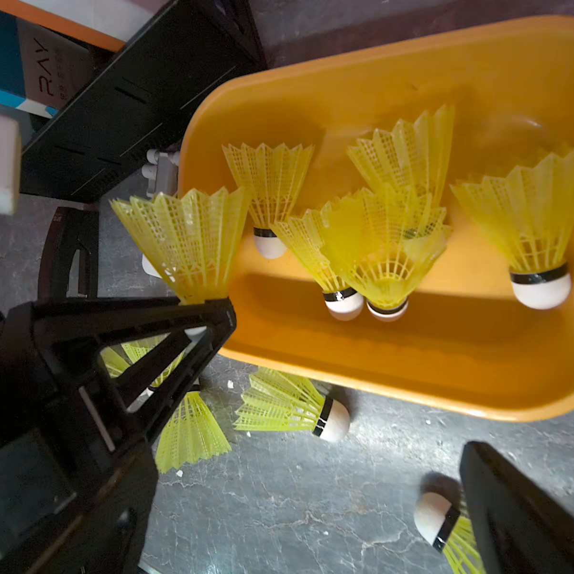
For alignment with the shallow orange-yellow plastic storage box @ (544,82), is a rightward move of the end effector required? yes
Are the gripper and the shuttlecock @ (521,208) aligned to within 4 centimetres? no
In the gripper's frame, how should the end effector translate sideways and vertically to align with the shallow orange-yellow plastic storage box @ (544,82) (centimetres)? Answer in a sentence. In gripper coordinates, pointing the fingers straight at the shallow orange-yellow plastic storage box @ (544,82) calls for a shift of 11.3 centimetres to the right and 9.8 centimetres up.
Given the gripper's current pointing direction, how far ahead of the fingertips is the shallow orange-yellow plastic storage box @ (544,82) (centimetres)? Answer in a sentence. Measured along the approach axis, the fingertips are short of the shallow orange-yellow plastic storage box @ (544,82) by 11.6 centimetres.
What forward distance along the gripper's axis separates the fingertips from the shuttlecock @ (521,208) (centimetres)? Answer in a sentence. Along where the gripper points, the separation between its tips and the shuttlecock @ (521,208) is 8.8 centimetres.
